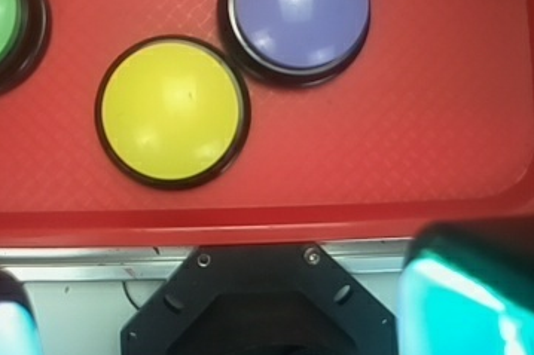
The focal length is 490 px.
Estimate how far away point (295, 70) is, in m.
0.256
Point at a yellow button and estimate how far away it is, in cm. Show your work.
Location: (170, 103)
Endpoints: (97, 111), (247, 111)
Size in pixels = 247 - 97 = 150 px
True size: about 7.7 cm
Depth = focal length * true size / size in pixels = 490 * 7.7 / 150 = 25.2 cm
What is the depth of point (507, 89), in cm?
28.6
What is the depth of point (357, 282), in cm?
26.2
